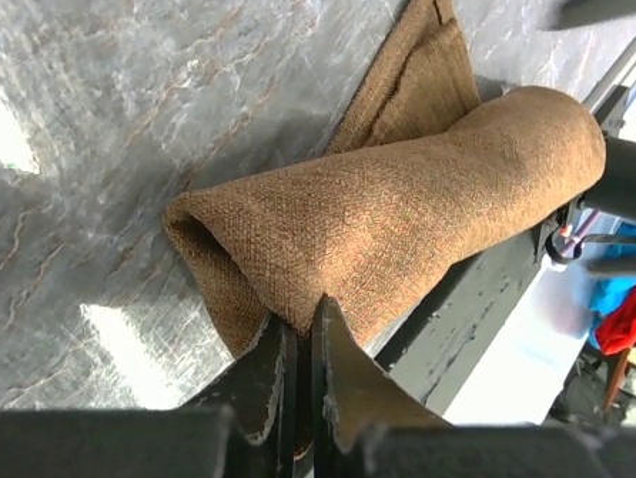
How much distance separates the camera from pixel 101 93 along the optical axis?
11.8cm

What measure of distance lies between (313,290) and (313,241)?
0.012m

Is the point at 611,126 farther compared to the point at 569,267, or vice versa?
the point at 569,267

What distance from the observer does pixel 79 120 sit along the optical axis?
0.116 m

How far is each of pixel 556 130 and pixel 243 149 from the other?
0.499 feet

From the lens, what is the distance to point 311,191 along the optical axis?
0.144 metres

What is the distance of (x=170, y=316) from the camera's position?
15.6cm

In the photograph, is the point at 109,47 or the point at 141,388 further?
the point at 141,388

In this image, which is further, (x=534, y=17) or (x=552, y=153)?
(x=534, y=17)

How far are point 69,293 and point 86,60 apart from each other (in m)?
0.052

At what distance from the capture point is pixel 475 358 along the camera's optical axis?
411 mm

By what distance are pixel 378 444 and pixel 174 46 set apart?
117mm

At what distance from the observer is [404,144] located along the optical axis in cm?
18.9

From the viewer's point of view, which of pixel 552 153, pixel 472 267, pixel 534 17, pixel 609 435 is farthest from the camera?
pixel 472 267

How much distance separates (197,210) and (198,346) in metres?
0.055

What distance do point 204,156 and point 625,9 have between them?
13.7 cm

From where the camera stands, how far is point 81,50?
0.366 ft

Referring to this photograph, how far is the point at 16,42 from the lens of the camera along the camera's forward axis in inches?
3.99

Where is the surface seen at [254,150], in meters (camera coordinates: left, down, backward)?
(0.018, -0.025, -0.161)

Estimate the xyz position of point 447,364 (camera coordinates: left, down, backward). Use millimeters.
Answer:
(-85, 83, -368)

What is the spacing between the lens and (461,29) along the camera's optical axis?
221mm

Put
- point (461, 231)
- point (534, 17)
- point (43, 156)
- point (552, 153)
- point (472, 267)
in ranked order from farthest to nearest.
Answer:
point (472, 267)
point (534, 17)
point (552, 153)
point (461, 231)
point (43, 156)

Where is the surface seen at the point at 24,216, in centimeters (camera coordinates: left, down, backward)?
(6.0, -0.5, -11.4)
